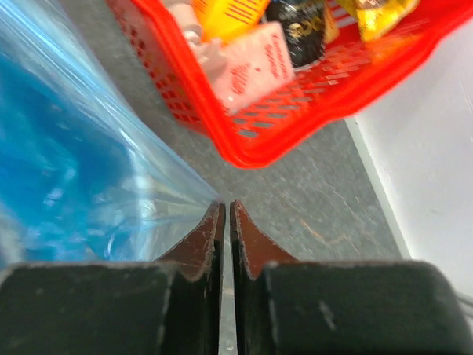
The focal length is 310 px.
Would lining up on the red shopping basket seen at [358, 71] mean heading right?
yep
How far is the red shopping basket beyond where the jaws currently end, along the gripper axis? A rough figure will do. Reply in plain English.
It's 16 cm.
